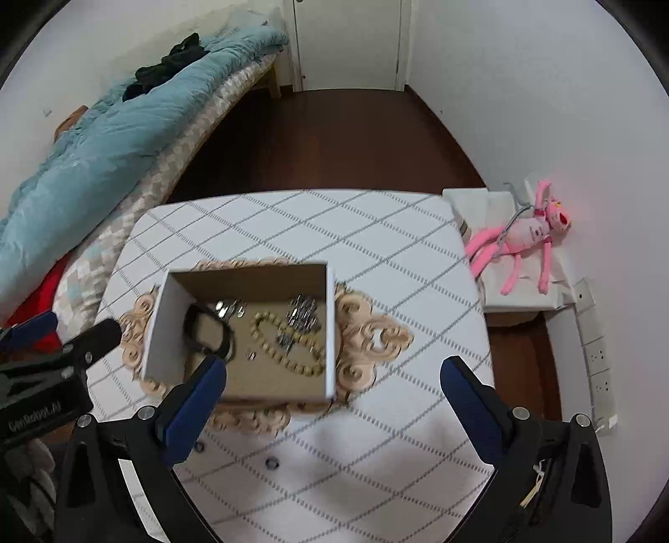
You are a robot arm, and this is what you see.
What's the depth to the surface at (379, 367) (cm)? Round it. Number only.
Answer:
25
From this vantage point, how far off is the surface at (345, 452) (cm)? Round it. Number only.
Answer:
21
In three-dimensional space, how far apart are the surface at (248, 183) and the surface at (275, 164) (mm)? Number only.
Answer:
169
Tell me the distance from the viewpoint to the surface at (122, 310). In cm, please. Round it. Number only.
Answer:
29
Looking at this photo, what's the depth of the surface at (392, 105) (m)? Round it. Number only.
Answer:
1.50
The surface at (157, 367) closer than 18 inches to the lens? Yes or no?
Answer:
Yes
